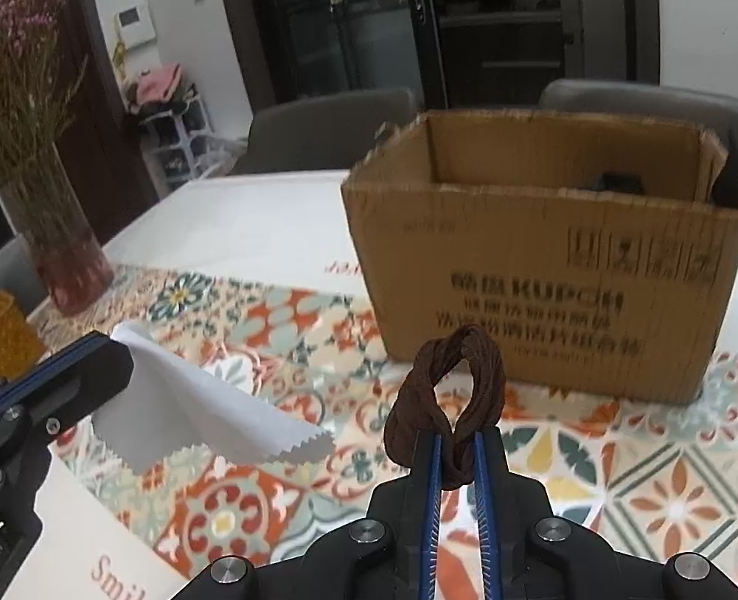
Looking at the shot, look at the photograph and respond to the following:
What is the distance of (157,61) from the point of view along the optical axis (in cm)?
188.8

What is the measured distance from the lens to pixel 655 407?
25.9 centimetres

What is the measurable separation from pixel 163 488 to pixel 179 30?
6.978 feet

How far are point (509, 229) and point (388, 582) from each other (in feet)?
0.653

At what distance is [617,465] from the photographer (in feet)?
0.779

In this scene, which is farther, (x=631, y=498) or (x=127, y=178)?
(x=127, y=178)

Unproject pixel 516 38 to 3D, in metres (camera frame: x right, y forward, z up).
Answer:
(0.971, 2.776, 1.912)

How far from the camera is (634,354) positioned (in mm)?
241

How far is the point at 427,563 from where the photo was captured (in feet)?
0.234

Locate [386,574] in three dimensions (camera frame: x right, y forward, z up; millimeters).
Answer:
(1, 70, -48)

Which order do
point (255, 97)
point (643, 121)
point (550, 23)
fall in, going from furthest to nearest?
point (550, 23), point (255, 97), point (643, 121)

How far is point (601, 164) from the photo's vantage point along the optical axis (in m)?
0.315

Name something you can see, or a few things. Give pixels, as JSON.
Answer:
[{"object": "brown braided hair band", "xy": [442, 388]}]

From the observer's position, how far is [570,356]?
269 millimetres

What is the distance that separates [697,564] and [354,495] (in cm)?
24.6

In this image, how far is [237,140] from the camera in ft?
6.237

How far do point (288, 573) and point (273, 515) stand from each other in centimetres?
23.2

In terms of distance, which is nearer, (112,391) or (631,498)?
(112,391)
